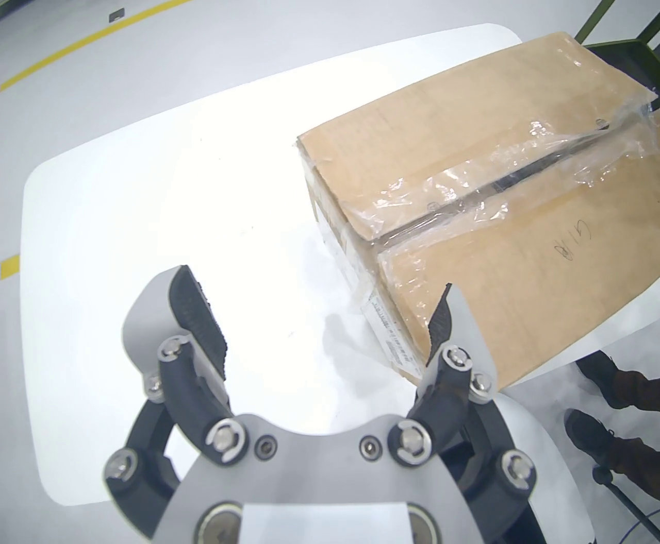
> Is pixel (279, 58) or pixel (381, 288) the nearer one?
Pixel (381, 288)
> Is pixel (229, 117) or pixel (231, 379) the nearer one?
Pixel (231, 379)
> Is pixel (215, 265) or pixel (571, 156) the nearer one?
Pixel (571, 156)
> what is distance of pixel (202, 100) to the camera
About 43 cm
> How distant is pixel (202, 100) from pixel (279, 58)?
About 115 cm
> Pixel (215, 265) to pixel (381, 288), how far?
About 27 cm
